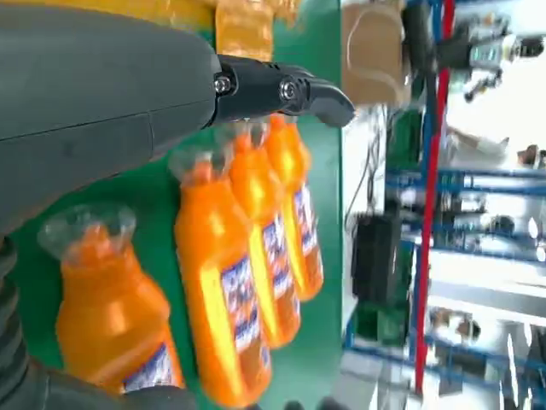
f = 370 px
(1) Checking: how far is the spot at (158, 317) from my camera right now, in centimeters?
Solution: 27.8 centimeters
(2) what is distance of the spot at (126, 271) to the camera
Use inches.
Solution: 10.3 inches
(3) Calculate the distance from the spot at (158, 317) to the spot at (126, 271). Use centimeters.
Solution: 4.5 centimeters
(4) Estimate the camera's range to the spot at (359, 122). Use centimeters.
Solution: 93.6 centimeters
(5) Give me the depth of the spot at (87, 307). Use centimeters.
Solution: 24.7 centimeters
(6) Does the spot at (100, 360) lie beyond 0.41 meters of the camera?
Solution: no
